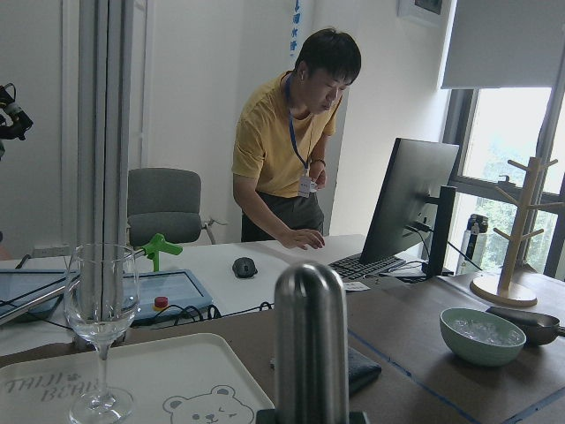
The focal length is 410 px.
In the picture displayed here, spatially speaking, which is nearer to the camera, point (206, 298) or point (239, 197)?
point (206, 298)

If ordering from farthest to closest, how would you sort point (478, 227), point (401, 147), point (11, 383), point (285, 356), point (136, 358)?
point (478, 227), point (401, 147), point (136, 358), point (11, 383), point (285, 356)

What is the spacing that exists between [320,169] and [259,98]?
438 millimetres

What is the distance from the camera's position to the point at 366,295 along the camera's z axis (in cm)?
92.3

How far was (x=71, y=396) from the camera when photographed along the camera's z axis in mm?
500

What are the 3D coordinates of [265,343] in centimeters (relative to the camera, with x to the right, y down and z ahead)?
(-2.9, 21.1, 67.4)

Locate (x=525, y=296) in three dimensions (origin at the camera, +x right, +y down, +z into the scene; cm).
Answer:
(58.2, 19.7, 98.3)

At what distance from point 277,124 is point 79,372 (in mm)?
1089

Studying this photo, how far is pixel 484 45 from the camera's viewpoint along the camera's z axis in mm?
2540

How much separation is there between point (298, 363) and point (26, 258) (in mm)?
1257

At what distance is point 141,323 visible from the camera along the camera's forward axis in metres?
0.863

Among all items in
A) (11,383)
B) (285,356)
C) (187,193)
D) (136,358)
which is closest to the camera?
(285,356)

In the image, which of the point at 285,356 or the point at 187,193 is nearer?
the point at 285,356

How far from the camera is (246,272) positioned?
1.233 metres

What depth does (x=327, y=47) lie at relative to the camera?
121.8cm

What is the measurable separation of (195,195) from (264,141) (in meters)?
1.129

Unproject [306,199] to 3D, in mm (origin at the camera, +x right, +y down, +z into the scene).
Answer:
(102, -66, 1766)

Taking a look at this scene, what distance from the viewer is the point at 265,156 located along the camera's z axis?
1.494 m

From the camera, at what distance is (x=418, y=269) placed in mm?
1452

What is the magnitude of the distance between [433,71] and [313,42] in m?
1.812

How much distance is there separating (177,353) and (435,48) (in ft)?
8.893

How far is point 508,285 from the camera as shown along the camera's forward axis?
3.341 ft

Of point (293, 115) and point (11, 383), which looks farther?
point (293, 115)
